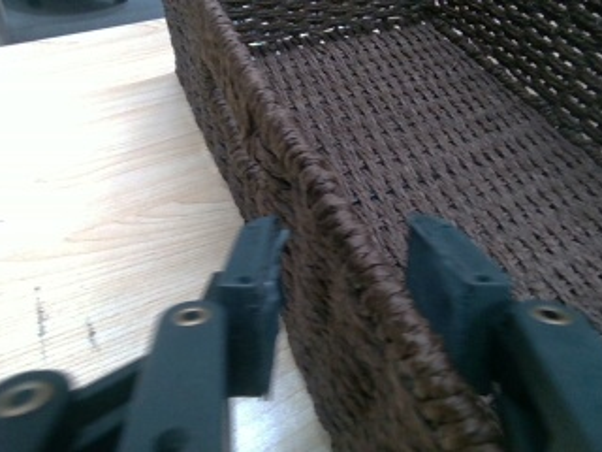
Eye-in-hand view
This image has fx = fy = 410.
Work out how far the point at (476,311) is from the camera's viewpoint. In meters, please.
0.075 m
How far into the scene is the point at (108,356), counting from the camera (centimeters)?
18.5 cm
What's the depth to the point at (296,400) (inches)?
7.1 in
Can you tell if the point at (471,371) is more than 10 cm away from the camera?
no
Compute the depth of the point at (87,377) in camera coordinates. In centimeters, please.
17.9 cm
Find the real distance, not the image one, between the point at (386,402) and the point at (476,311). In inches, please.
1.1 in
